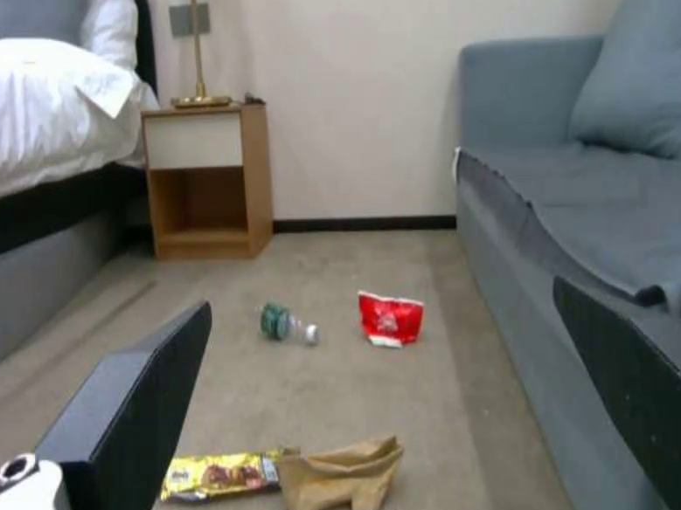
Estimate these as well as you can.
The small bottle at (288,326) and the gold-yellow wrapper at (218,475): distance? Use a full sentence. The distance of the small bottle at (288,326) from the gold-yellow wrapper at (218,475) is about 42.9 centimetres.
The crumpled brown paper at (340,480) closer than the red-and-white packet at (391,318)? Yep.
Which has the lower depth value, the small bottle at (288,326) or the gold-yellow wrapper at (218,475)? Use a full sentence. Out of the small bottle at (288,326) and the gold-yellow wrapper at (218,475), closest to the camera is the gold-yellow wrapper.
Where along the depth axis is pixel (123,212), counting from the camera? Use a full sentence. The range from the camera to pixel (123,212) is 182.8 centimetres.
